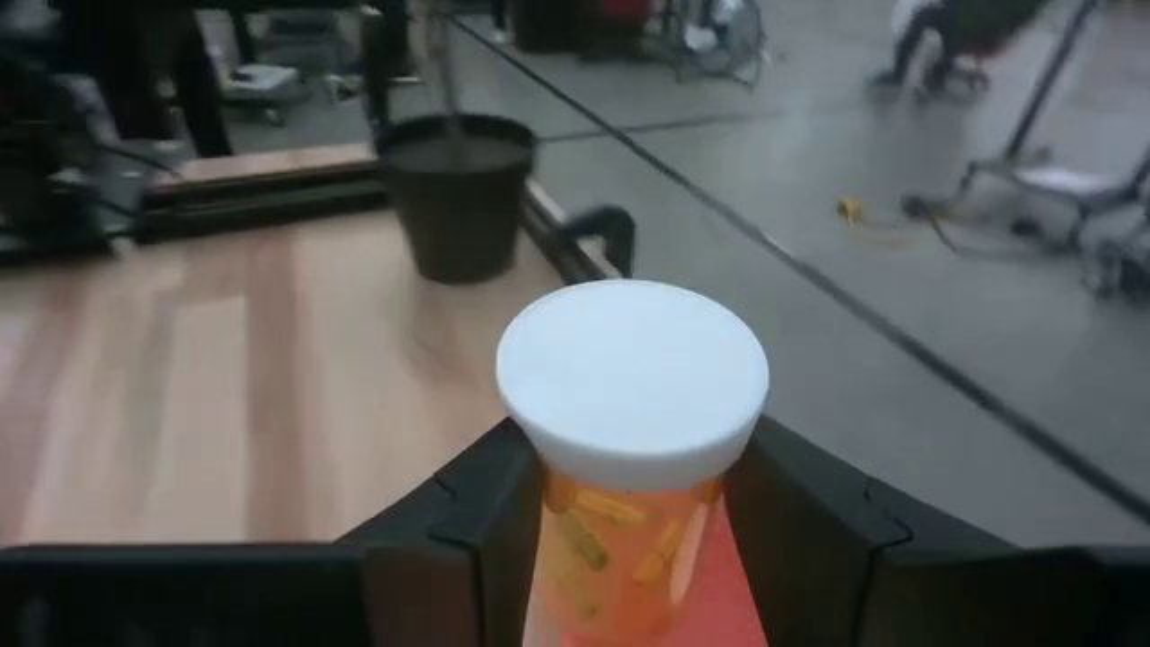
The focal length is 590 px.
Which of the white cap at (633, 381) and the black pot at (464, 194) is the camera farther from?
The black pot.
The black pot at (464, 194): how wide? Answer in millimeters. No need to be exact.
Around 90 mm.
